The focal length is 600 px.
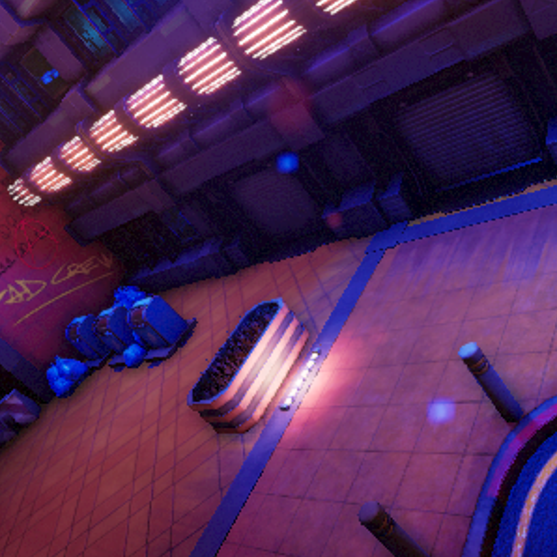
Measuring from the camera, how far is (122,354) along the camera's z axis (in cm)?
1570

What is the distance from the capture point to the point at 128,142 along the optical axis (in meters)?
13.4

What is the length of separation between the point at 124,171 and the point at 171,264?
9.59 ft

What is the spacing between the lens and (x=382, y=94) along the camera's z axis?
9.75 meters

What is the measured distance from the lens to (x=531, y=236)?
8.46 m

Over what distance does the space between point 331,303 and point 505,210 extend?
3.48 m

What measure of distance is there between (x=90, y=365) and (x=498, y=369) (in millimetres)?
12346

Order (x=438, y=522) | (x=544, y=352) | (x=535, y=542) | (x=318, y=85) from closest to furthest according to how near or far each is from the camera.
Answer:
1. (x=535, y=542)
2. (x=438, y=522)
3. (x=544, y=352)
4. (x=318, y=85)

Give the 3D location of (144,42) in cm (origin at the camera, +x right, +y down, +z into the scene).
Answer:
(-243, -447, 1161)

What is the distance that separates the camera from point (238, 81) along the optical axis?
11.3 meters

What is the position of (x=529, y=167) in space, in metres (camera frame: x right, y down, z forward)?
(4.39, -1.93, 9.85)

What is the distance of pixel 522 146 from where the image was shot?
9.72 meters

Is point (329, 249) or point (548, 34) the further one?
point (329, 249)

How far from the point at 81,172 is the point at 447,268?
9.54 meters

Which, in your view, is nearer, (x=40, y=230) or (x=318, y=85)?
(x=318, y=85)

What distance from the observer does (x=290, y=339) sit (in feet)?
33.1

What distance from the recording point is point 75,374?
16217mm

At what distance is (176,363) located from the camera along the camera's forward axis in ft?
43.8

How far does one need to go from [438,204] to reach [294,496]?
240 inches

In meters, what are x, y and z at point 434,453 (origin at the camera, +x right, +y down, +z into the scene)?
(1.80, 1.97, 6.62)

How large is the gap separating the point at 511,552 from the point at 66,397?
13.1 m

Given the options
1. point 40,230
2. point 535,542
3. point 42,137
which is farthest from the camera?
point 40,230
